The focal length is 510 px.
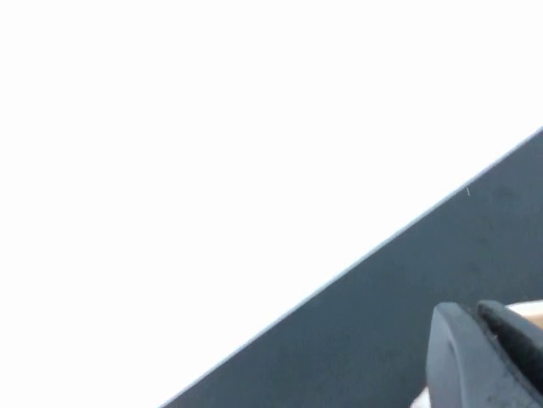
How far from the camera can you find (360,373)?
59.1cm

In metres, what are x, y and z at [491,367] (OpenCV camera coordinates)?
(0.036, 0.025, 0.084)

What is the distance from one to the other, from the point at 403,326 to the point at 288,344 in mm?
140

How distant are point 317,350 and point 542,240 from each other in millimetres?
297

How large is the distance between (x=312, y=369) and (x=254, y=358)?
75 mm

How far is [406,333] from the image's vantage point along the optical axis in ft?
1.97

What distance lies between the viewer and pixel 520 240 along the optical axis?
619 mm

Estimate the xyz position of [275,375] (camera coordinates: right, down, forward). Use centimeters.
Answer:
(0.8, 19.8, 61.8)

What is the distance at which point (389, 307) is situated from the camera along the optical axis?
62.3 centimetres

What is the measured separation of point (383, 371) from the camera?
1.918 ft

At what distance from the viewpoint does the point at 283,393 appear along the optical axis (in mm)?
605

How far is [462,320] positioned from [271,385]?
0.55 meters

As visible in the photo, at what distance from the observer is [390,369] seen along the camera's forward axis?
0.58 metres

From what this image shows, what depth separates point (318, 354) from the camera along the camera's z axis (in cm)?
61.7

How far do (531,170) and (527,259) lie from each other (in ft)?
0.42

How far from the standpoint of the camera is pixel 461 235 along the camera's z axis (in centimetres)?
64.4

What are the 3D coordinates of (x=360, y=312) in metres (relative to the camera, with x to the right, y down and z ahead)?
(0.113, 0.125, 0.630)

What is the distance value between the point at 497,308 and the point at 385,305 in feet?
1.76
